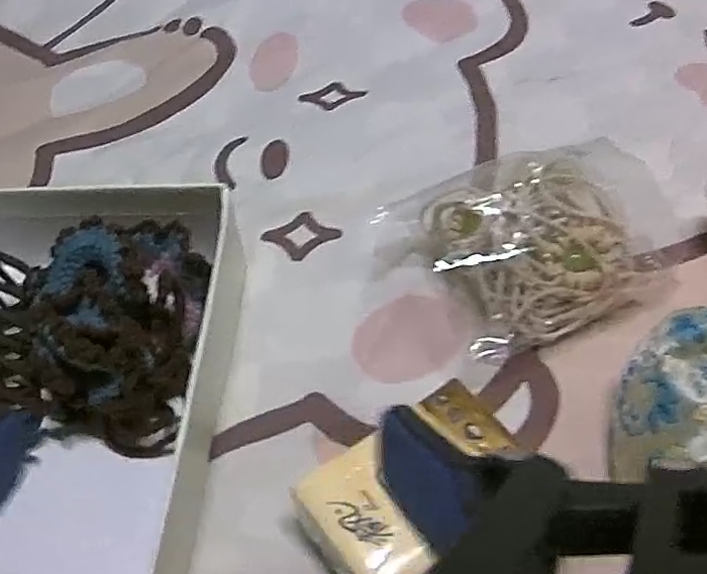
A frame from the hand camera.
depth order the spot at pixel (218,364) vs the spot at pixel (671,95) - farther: the spot at pixel (671,95)
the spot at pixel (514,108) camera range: 38.9 centimeters
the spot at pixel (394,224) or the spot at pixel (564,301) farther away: the spot at pixel (394,224)
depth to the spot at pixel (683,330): 24.4 centimeters
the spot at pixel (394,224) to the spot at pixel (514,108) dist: 10.4 centimeters
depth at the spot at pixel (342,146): 38.0 centimeters
